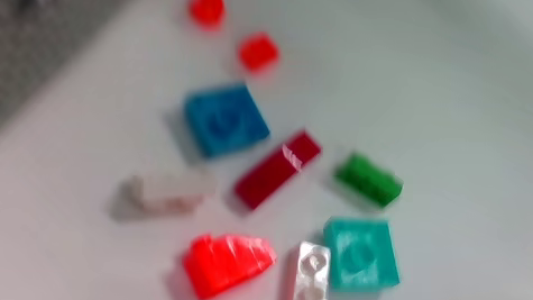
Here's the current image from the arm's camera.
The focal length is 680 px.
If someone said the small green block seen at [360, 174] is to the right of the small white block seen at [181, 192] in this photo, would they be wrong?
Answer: No
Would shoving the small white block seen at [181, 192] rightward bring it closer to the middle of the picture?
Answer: Yes
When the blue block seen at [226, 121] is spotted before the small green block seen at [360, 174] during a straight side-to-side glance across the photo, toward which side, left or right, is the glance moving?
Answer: Right
